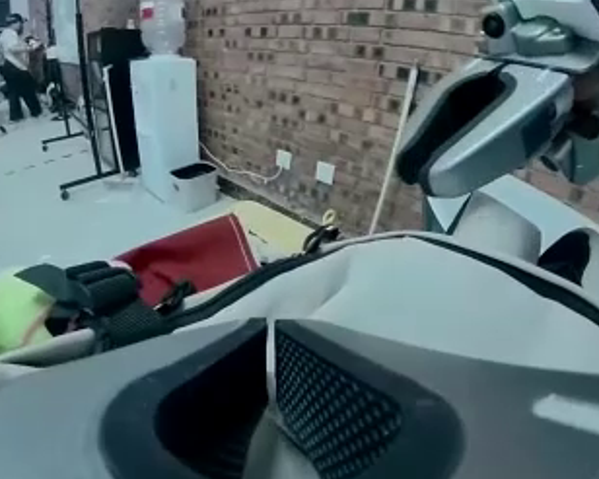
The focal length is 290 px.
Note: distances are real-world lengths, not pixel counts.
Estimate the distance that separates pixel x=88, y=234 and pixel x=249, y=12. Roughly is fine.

~1.4 metres

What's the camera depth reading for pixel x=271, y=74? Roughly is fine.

~1.2 metres

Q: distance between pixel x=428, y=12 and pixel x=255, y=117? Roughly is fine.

~0.9 metres

